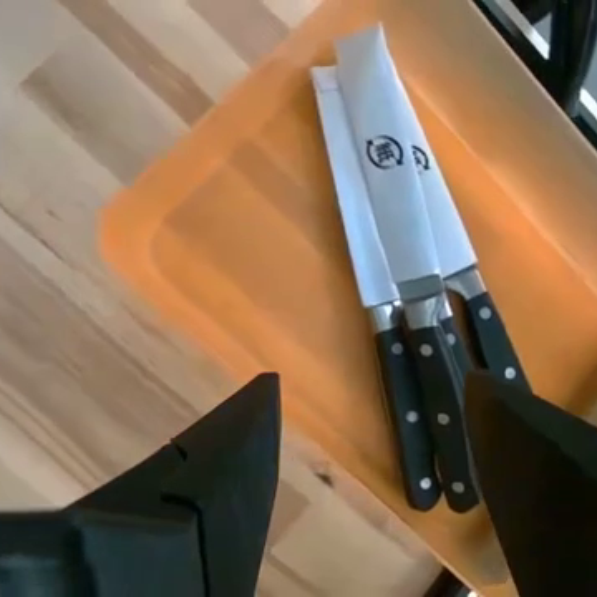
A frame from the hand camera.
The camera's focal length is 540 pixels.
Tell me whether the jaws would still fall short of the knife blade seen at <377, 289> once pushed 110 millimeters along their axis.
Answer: yes
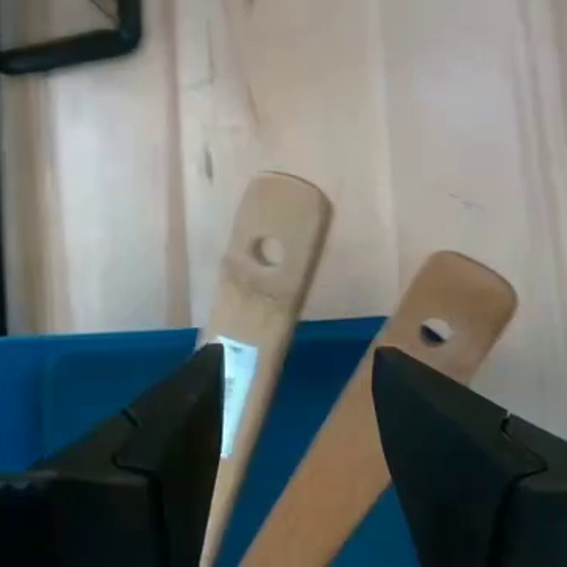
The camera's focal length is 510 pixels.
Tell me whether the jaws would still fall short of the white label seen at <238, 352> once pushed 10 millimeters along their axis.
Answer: yes
